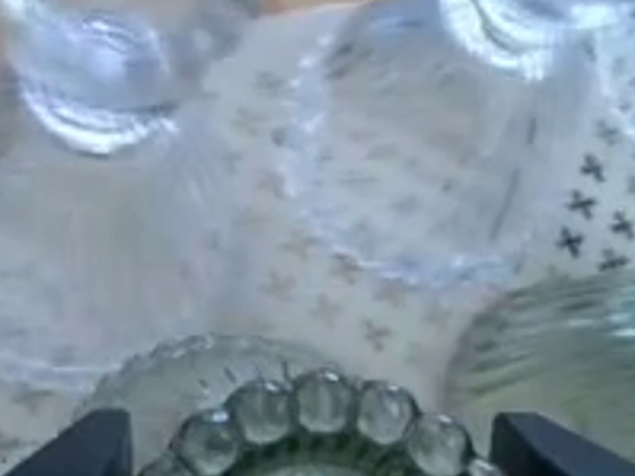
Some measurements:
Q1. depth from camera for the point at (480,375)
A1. Around 216 mm.

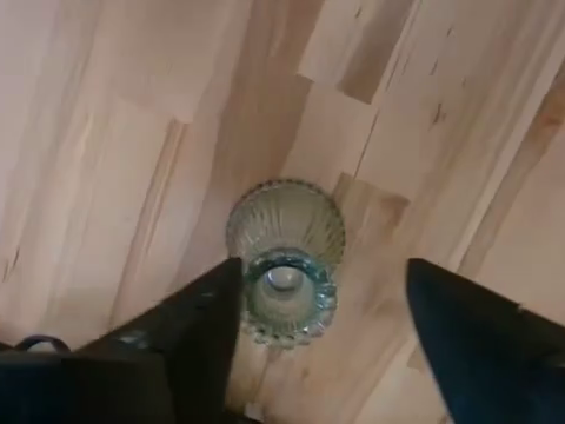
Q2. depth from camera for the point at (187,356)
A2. Around 64 mm.

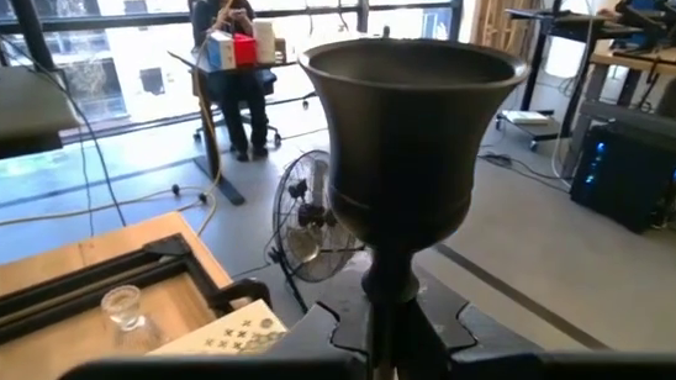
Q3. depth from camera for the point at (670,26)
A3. Around 2337 mm.

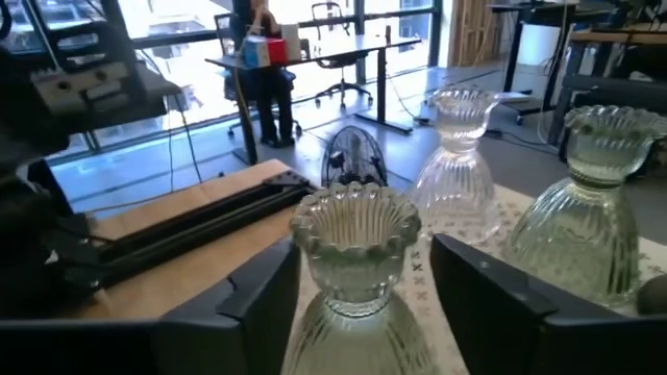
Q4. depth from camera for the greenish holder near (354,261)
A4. Around 100 mm.

